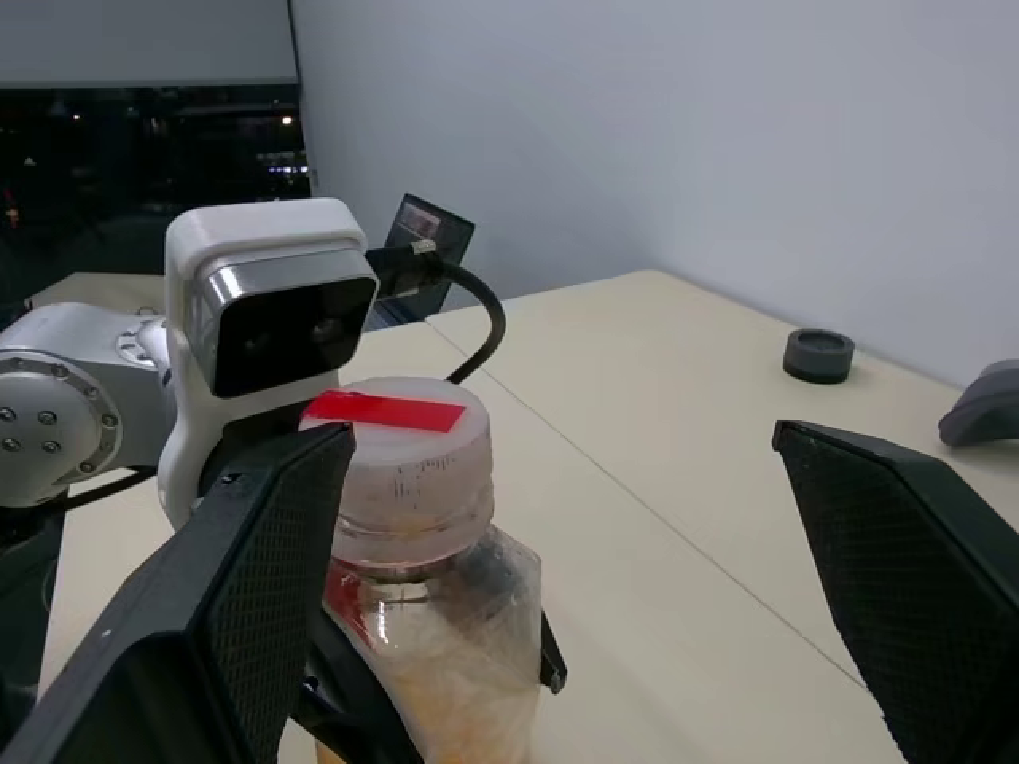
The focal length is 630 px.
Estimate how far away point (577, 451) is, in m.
0.529
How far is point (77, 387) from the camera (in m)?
0.221
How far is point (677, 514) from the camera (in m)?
0.457
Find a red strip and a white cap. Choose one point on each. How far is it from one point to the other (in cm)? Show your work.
Red strip: at (335, 406), depth ≈ 13.6 cm
White cap: at (416, 505), depth ≈ 12.6 cm
Offset in the image plane ≈ 2.7 cm
Depth offset = 13.6 - 12.6 = 1.0 cm
Distance = √(offset in the image plane² + depth offset²) = √(2.7² + 1.0²) = 2.9 cm
